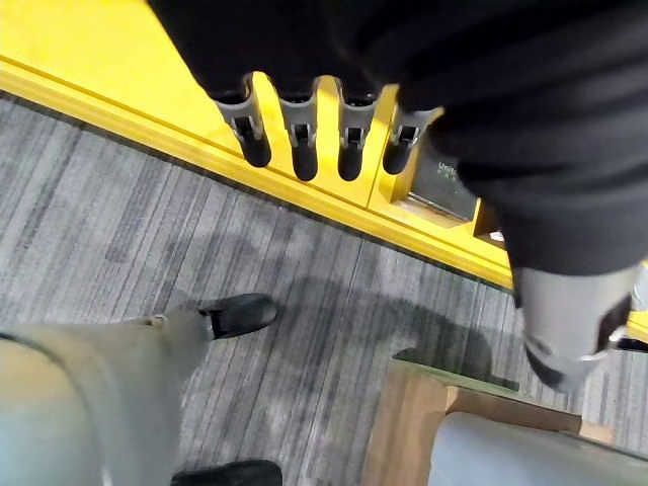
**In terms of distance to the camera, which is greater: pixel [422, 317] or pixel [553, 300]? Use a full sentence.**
Between pixel [422, 317] and pixel [553, 300], the object deeper in the scene is pixel [422, 317].

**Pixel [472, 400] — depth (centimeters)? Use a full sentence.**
Judging by eye, pixel [472, 400] is 49.3 cm from the camera.

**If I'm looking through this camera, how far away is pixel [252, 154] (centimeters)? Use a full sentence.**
Pixel [252, 154] lies at roughly 15.3 cm from the camera.

